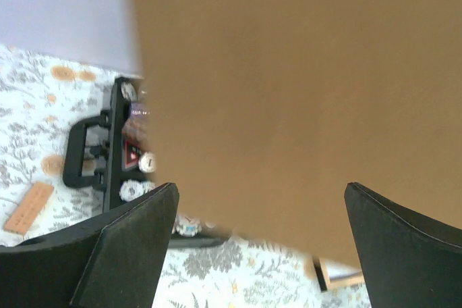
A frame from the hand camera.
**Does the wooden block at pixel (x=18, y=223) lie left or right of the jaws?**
I'm going with left.

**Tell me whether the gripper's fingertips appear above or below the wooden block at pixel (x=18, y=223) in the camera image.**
The gripper's fingertips appear above the wooden block at pixel (x=18, y=223) in the camera image.

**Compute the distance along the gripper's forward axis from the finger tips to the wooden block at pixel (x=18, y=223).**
About 0.092m.

